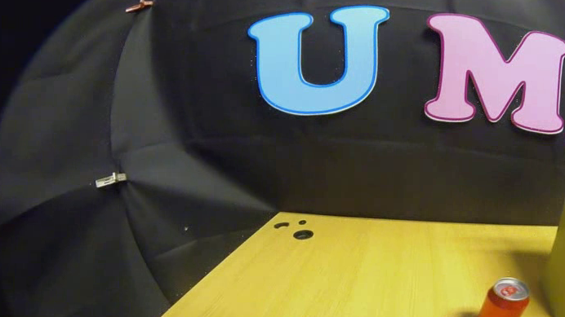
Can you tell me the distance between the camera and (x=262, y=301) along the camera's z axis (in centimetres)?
40.1

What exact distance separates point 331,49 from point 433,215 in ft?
1.85

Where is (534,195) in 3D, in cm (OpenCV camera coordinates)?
(63.9, 7.3, 43.8)

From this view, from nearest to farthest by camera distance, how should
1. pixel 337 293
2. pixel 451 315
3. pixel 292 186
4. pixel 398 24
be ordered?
pixel 451 315, pixel 337 293, pixel 398 24, pixel 292 186

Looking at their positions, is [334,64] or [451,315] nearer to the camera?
[451,315]

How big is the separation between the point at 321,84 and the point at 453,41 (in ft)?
1.08

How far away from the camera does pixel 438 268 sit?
40.8 centimetres

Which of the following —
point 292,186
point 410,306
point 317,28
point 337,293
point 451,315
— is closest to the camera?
point 451,315

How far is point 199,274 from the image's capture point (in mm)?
786

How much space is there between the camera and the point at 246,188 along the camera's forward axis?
2.672 feet

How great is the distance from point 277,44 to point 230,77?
16.2 centimetres

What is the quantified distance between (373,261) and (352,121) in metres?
0.37

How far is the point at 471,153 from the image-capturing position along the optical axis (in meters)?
0.50

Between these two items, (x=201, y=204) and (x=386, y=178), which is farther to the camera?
(x=201, y=204)

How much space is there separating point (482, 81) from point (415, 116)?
188 millimetres

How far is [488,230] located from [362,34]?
0.67 metres

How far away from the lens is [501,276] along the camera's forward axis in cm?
32.2

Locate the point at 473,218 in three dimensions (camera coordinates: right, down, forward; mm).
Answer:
(500, 167, 541)

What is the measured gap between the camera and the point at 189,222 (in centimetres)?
80.8

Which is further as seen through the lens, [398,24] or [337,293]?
[398,24]

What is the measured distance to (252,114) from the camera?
0.71 m

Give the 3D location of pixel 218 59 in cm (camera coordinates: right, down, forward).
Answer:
(-20.6, -32.8, 70.7)

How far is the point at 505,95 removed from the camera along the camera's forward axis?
421 mm
